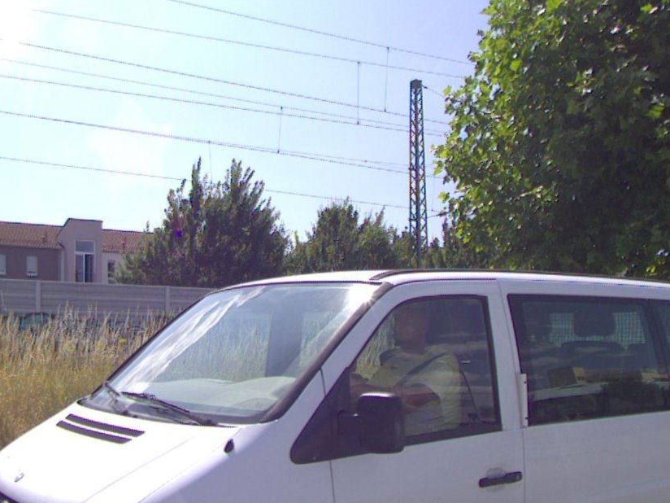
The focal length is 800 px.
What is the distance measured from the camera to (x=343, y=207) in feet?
133

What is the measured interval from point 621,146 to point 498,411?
934cm

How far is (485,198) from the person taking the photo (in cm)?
1293

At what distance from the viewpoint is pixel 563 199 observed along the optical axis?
44.0ft

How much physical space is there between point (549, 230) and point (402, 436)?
390 inches

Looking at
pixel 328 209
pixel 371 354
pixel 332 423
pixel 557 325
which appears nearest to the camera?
pixel 332 423

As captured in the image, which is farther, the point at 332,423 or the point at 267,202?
the point at 267,202

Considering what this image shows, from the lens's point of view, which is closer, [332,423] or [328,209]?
[332,423]

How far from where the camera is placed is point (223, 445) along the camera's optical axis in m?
3.46

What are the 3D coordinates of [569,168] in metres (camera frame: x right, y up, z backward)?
(3.15, 1.06, -12.03)

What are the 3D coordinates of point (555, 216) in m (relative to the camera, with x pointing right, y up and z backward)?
(3.21, 0.46, -12.88)

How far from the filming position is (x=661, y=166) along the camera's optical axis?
1173 centimetres

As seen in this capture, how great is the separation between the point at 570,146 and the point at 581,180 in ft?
1.66

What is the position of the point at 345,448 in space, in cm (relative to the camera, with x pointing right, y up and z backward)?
(4, -75, -317)

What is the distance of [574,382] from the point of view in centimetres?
427

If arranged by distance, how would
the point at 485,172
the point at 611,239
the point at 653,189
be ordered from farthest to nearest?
the point at 485,172
the point at 653,189
the point at 611,239

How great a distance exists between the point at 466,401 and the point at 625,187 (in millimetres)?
9802

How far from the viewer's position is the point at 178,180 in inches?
1430

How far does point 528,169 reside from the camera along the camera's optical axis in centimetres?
1519

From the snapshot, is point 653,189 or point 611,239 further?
point 653,189

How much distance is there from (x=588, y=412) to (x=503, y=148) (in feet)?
32.3

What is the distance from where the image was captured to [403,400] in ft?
11.1

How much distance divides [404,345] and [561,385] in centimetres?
113
